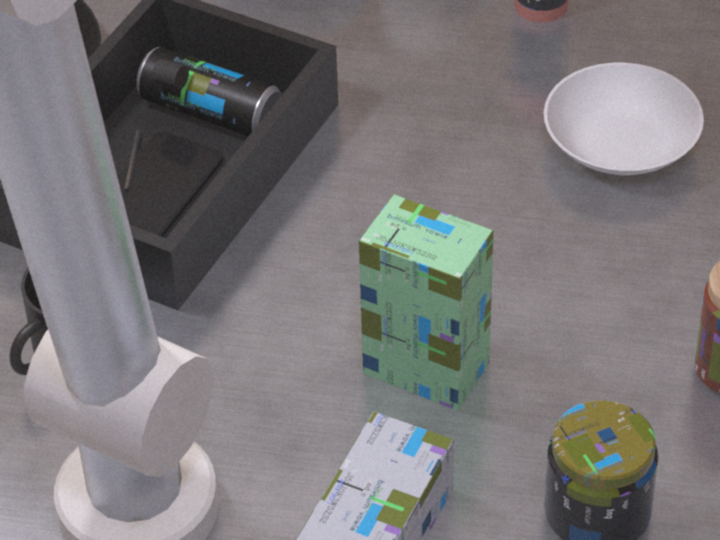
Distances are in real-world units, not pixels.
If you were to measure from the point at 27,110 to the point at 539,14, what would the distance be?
91.6cm

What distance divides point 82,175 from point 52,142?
0.044m

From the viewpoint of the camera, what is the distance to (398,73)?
7.070 feet

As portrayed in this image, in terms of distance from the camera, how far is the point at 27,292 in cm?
188.0

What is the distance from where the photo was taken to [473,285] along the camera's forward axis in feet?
5.835

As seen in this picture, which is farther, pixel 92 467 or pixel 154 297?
pixel 154 297

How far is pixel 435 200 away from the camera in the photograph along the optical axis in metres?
2.033

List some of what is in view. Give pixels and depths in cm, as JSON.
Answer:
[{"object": "box", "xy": [426, 301], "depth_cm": 178.1}, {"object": "can", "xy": [209, 93], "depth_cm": 206.8}]

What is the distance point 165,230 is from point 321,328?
18.3cm

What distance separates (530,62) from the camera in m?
2.161

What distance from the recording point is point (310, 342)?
191.7 cm

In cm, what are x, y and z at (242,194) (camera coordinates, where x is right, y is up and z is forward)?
(-10.6, 6.8, 198.9)

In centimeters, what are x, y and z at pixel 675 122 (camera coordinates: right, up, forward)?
(29.8, 13.9, 207.9)

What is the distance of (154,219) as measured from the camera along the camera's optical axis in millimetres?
2009

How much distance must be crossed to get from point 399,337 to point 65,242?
0.424m

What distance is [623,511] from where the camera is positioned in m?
1.717

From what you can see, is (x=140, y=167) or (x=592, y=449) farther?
(x=140, y=167)
